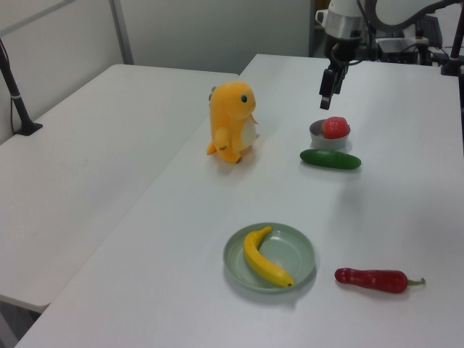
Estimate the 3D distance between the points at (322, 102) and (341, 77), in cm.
10.1
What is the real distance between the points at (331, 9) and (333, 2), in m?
0.014
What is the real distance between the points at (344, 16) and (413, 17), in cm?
15.8
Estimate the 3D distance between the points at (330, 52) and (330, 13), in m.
0.084
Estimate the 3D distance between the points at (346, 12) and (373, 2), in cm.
10.3
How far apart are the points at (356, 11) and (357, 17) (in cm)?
1.5
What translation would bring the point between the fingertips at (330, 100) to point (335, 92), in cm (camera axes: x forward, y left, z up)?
3.0, -1.9, 2.5
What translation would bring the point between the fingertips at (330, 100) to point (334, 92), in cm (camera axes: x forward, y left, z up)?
3.1, -1.8, 2.5
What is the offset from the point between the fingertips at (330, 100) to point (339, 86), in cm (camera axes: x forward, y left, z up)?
1.6, -2.7, 3.7
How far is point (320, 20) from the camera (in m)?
1.009
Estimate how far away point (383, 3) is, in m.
0.803
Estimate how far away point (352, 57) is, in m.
0.988
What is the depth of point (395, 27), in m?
0.827
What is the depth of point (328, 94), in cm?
100.1
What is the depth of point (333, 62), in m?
0.992
